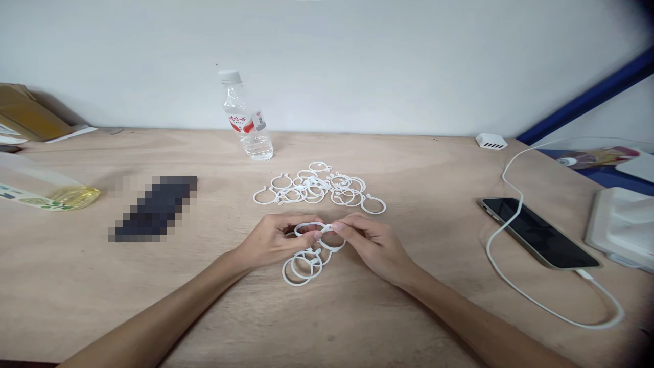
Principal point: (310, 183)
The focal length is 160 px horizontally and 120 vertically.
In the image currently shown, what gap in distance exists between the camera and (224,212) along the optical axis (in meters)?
0.294

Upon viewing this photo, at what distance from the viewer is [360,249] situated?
18.7cm

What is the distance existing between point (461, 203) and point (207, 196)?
0.515 m

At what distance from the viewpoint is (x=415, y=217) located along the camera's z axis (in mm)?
288

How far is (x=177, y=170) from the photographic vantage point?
375mm

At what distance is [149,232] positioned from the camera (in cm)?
29.5

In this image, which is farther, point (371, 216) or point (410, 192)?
point (410, 192)

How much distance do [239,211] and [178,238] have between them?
103mm

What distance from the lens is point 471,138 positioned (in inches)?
20.59

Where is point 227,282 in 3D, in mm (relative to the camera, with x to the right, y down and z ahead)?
(-95, 152, 182)

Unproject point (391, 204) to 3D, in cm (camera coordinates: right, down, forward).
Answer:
(16.0, 5.7, 30.8)

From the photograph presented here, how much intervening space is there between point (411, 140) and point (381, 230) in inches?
17.94

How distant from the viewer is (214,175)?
1.219 feet

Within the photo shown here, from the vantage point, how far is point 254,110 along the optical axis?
305 mm

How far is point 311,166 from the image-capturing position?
39.3cm

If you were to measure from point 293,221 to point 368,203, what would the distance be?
0.166 metres

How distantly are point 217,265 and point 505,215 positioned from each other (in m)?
0.521

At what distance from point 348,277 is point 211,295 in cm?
16.8

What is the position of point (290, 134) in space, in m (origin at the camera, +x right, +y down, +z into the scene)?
(-0.063, -0.208, 0.520)
